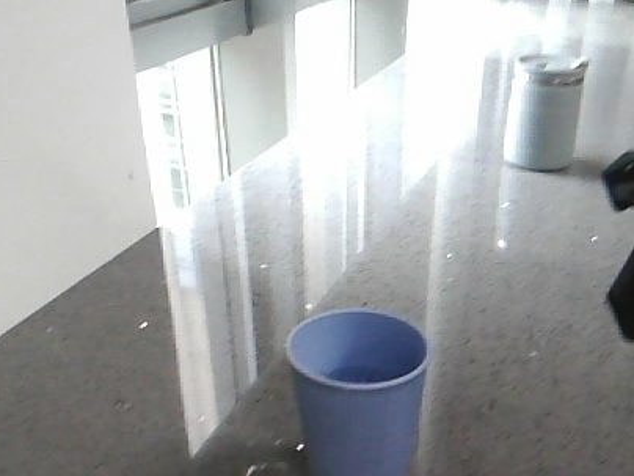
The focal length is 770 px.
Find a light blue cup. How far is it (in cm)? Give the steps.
Position in the image: (357, 360)
Endpoints: (302, 421), (421, 399)
Span in pixels = sqrt((421 - 302)^2 + (421 - 399)^2) = 121 px
Physical span: about 7.1 cm
Depth = focal length * physical span / span in pixels = 770 * 7.1 / 121 = 45.2 cm
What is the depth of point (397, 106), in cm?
126.9
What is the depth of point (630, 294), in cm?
28.9
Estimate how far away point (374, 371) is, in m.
0.484
